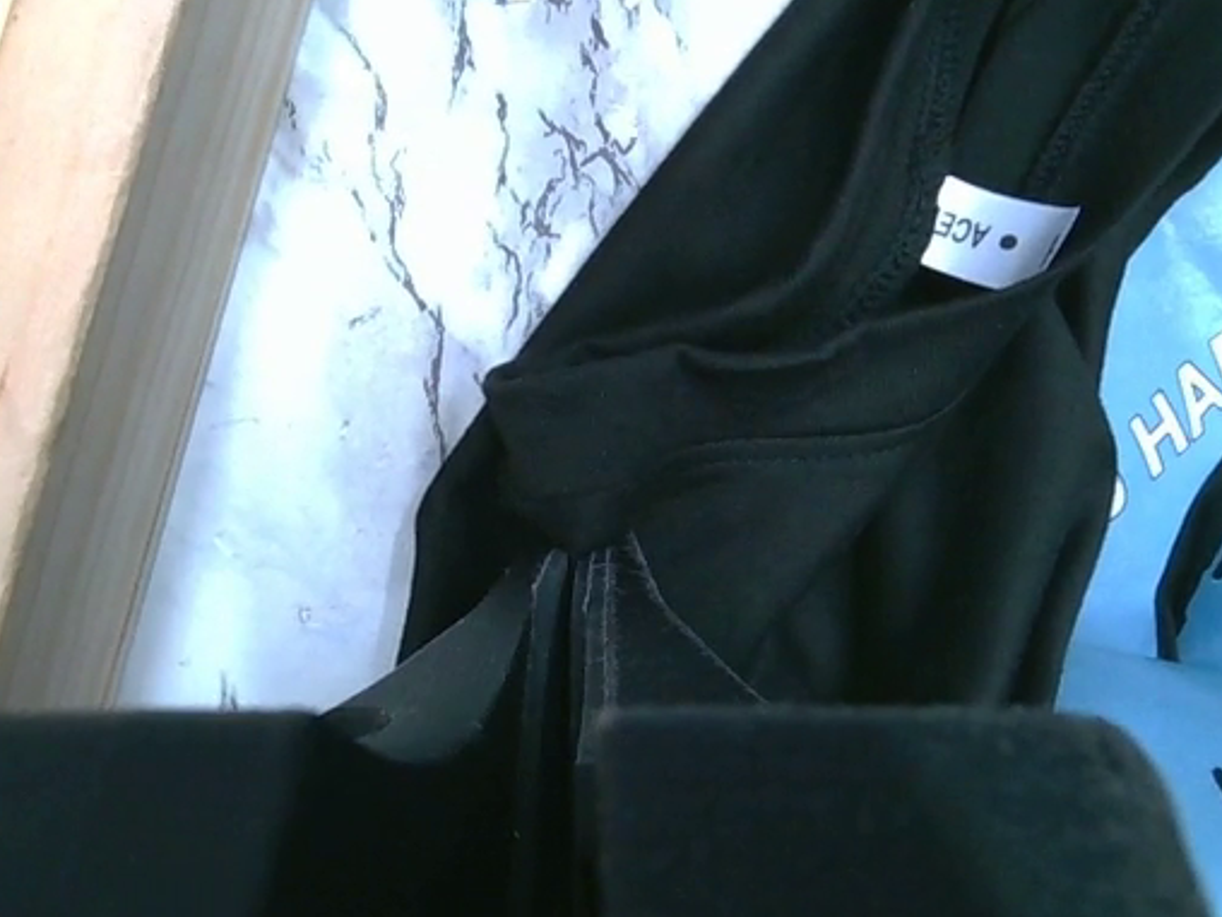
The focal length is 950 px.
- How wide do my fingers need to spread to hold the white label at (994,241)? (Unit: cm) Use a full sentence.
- Side to side, the width of the white label at (994,241) is about 2.0 centimetres.
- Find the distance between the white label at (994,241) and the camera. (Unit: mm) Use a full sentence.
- Seen from the camera, the white label at (994,241) lies at a depth of 152 millimetres.
